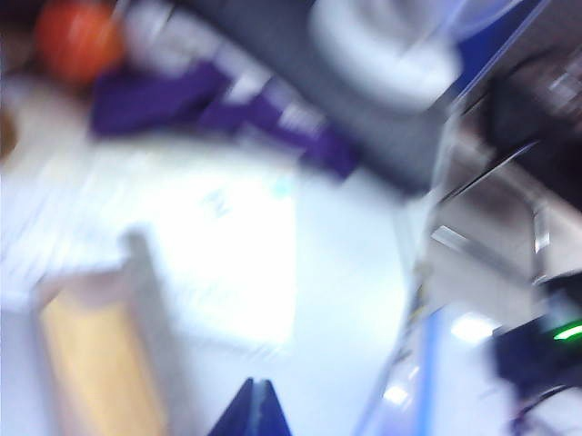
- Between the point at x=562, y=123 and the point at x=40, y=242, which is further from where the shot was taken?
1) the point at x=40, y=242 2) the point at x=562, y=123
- 2
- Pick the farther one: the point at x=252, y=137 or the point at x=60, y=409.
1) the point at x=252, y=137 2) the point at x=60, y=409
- 1
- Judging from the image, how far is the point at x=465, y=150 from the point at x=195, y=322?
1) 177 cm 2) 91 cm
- 1
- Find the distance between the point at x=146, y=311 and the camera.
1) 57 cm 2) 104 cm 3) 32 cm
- 3
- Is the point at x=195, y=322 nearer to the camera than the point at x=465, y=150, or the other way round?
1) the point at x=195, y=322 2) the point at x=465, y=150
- 1
